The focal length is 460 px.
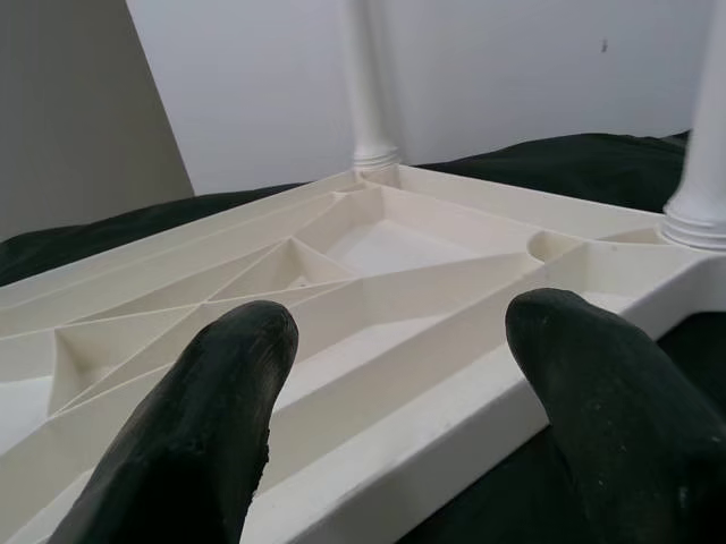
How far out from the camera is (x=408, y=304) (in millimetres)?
256

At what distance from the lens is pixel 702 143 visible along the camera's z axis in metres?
0.21

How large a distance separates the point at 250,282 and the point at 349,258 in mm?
82

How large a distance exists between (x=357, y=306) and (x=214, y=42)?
439 mm

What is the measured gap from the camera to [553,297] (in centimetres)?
9.2

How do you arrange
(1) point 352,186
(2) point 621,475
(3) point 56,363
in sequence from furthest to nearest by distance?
(1) point 352,186 > (3) point 56,363 > (2) point 621,475

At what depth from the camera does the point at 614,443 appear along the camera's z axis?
2.59 inches

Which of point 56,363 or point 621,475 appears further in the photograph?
point 56,363

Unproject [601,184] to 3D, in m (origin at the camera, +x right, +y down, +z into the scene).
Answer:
(0.220, -0.076, 0.416)

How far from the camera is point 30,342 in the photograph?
274mm

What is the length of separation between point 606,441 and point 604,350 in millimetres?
13

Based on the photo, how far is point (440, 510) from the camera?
0.527 ft

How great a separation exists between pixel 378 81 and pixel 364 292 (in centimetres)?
35.6

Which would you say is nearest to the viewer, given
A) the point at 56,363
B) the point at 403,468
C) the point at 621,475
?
the point at 621,475

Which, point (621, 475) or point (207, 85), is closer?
point (621, 475)

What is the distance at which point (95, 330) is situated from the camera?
0.27 meters

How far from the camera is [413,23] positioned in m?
0.50

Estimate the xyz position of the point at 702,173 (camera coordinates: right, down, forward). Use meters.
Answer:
(0.157, -0.043, 0.208)

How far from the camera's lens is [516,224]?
0.29 m

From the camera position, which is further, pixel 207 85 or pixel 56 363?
pixel 207 85

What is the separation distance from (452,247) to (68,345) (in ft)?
0.87

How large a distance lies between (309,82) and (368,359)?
17.04 inches

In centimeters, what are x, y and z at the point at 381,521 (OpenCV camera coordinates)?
(0.6, 8.3, 14.7)
